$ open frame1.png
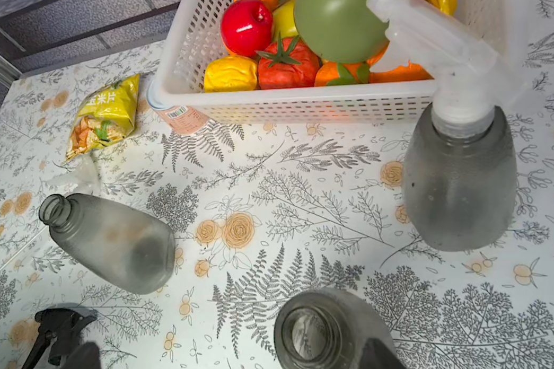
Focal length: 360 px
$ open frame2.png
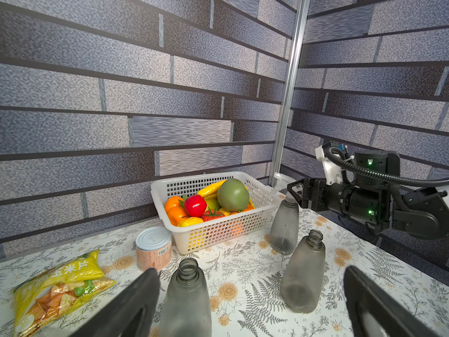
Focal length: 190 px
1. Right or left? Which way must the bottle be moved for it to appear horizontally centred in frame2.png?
Left.
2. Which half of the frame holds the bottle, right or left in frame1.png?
Left.
